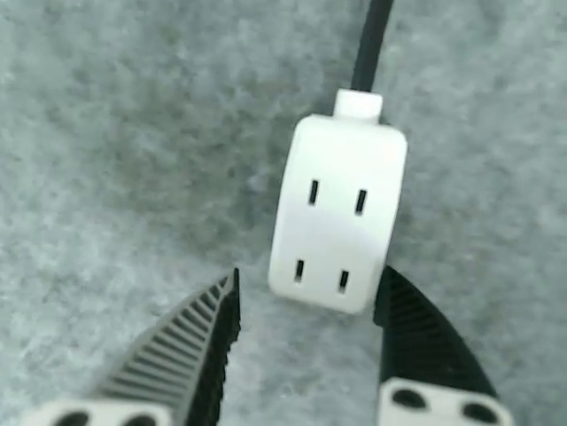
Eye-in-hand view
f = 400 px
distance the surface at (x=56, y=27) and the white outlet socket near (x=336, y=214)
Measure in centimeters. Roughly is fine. 10 centimetres
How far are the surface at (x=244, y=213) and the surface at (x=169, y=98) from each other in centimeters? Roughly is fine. 4 centimetres
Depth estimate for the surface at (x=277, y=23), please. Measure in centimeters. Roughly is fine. 11 centimetres
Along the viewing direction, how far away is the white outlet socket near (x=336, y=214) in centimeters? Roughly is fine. 10 centimetres
